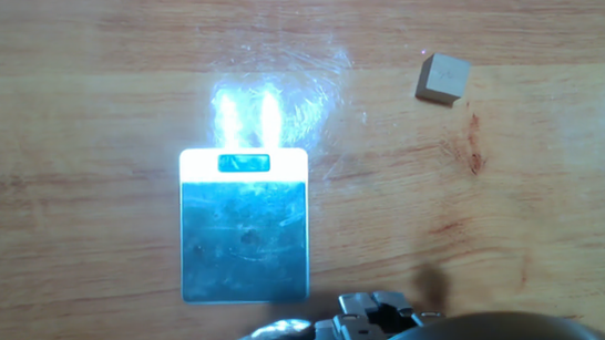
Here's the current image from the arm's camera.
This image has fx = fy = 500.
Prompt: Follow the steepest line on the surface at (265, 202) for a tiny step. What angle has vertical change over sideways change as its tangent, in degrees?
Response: 1

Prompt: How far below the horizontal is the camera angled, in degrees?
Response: 85

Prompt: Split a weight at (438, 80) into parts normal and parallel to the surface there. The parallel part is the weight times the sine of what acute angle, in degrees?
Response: 4

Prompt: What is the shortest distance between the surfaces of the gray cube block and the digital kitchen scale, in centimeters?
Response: 10.3

